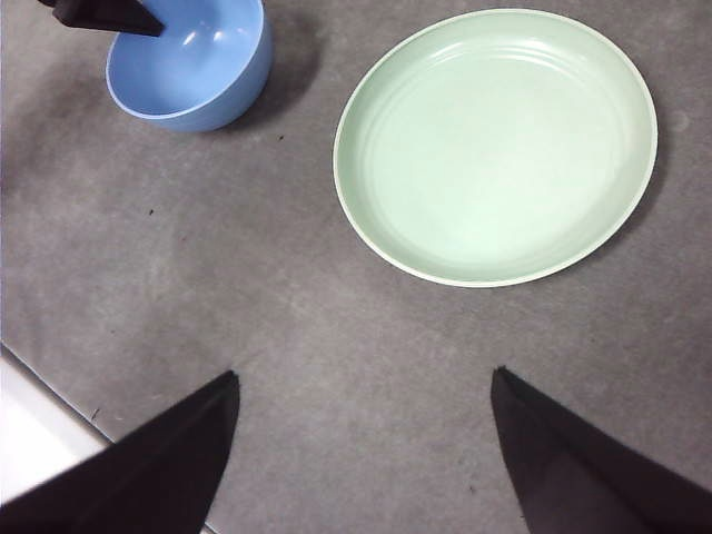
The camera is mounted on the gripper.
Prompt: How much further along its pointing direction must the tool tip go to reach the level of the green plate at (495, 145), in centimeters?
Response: About 24.4 centimeters along the axis.

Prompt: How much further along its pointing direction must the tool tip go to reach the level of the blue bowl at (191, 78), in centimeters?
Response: About 35.7 centimeters along the axis.

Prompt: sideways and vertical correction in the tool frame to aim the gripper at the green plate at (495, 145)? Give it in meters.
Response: The sideways and vertical offset from the gripper's axis to the green plate at (495, 145) is 0.088 meters right and 0.025 meters up.

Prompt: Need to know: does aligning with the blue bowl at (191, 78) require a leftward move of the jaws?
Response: Yes

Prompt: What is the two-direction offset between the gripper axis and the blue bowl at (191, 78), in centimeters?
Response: In the gripper's frame, pointing the fingers straight at the blue bowl at (191, 78) calls for a shift of 14.8 centimeters left and 6.5 centimeters up.

